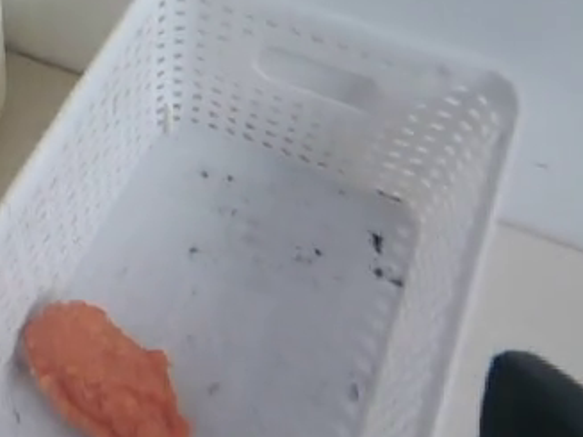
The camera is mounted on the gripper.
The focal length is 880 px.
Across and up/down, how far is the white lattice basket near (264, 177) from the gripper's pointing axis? 3.2 cm to the right, 6.5 cm down.
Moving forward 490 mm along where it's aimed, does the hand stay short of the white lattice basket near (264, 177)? No.
